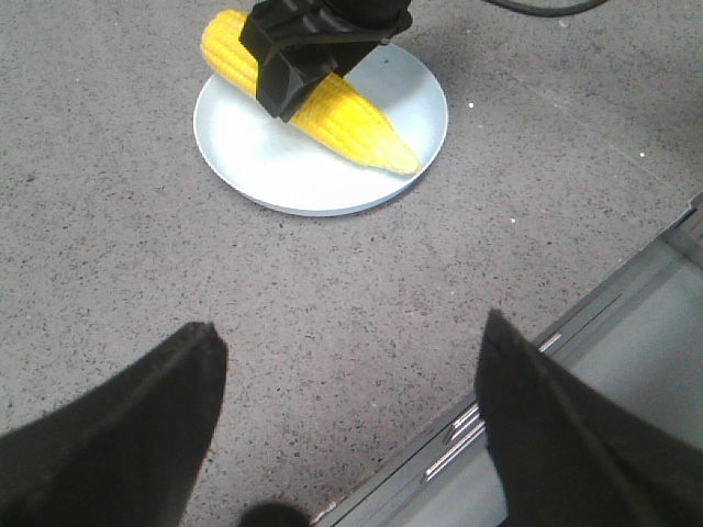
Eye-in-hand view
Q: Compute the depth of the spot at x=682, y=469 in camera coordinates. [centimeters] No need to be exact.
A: 7 centimeters
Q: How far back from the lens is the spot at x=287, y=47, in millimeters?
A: 304 millimeters
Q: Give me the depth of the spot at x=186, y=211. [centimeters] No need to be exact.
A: 37 centimeters
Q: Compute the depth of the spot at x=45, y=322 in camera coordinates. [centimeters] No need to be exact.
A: 32 centimeters
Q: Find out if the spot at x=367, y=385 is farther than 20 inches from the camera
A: Nope
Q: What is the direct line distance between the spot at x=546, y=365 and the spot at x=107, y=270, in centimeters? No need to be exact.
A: 31 centimeters
